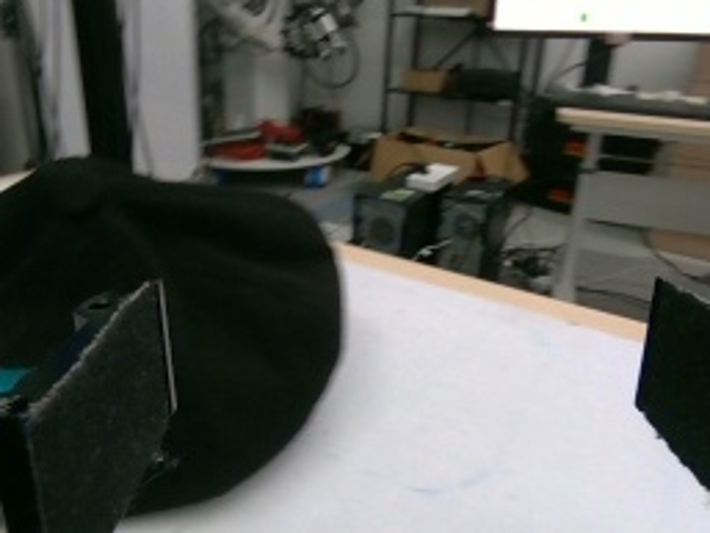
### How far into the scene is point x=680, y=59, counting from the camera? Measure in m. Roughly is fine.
It's about 2.65 m away.

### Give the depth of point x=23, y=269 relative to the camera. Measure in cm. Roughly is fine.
About 24 cm from the camera.

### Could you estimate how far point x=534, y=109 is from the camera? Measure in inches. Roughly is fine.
The depth is 112 in.

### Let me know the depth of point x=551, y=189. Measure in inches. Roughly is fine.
Around 114 in.

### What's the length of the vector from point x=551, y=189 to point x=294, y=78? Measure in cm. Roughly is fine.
approx 159 cm

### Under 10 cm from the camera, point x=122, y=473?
yep

